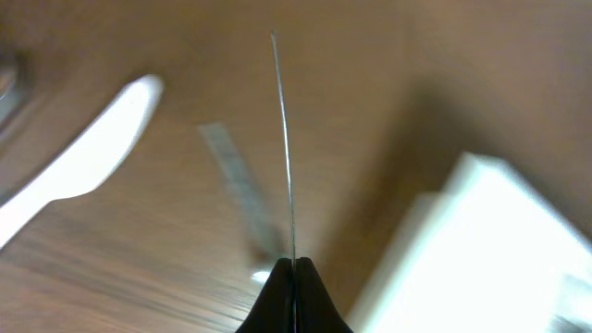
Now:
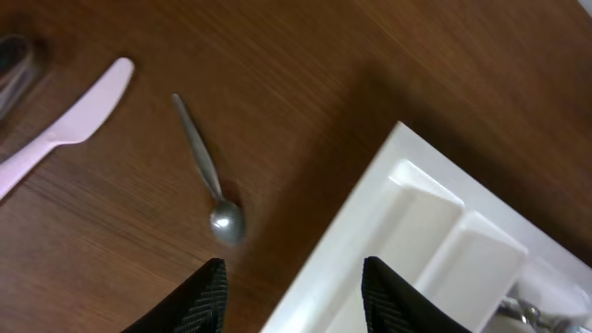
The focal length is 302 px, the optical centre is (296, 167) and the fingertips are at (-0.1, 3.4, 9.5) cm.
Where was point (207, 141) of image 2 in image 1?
[249, 179]
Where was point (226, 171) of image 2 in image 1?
[272, 214]
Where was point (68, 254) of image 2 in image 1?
out of view
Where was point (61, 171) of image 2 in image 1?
[61, 232]
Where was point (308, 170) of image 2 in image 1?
[360, 205]
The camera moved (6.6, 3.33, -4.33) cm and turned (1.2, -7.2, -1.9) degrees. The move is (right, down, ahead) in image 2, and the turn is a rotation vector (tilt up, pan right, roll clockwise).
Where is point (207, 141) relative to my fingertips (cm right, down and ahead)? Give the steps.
In image 1: (249, 179)
Lens distortion: small
With the camera's turn undone = (249, 179) rotated by (-1.2, 7.2, 1.9) degrees = (287, 184)
Parallax in x = 287 - 207 = 80 px
Pixels from centre = 287 - 296 = -9 px
Depth = (focal length * move right - pixels from centre * move ahead) / parallax = (302 * 6.6 - (-9) * (-4.33)) / 80 = (1993.2 - 38.97) / 80 = 1954.23 / 80 = 24.4 cm
Right of the camera = (x - centre x) * depth / focal length = (207 - 296) * 24.4 / 302 = -7.2 cm
Down from the camera = (y - centre y) * depth / focal length = (141 - 167) * 24.4 / 302 = -2.1 cm
From the fingertips = (right, down, depth) - fingertips = (-7.2, -2.1, 24.4) - (-0.1, 3.4, 9.5) = (-7.1, -5.5, 14.9) cm
Is that point where the fingertips would close? no
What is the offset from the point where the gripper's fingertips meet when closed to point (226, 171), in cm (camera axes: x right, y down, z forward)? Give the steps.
In image 1: (272, 214)
Lens distortion: small
With the camera's turn undone = (272, 214) rotated by (-1.2, 7.2, 1.9) degrees = (308, 220)
Parallax in x = 308 - 226 = 82 px
Pixels from centre = 308 - 296 = 12 px
Depth = (focal length * move right - pixels from centre * move ahead) / parallax = (302 * 6.6 - 12 * (-4.33)) / 82 = (1993.2 - (-51.96)) / 82 = 2045.16 / 82 = 24.9 cm
Right of the camera = (x - centre x) * depth / focal length = (226 - 296) * 24.9 / 302 = -5.8 cm
Down from the camera = (y - centre y) * depth / focal length = (171 - 167) * 24.9 / 302 = 0.3 cm
From the fingertips = (right, down, depth) - fingertips = (-5.8, 0.3, 24.9) - (-0.1, 3.4, 9.5) = (-5.7, -3.1, 15.4) cm
Is that point where the fingertips would close? no
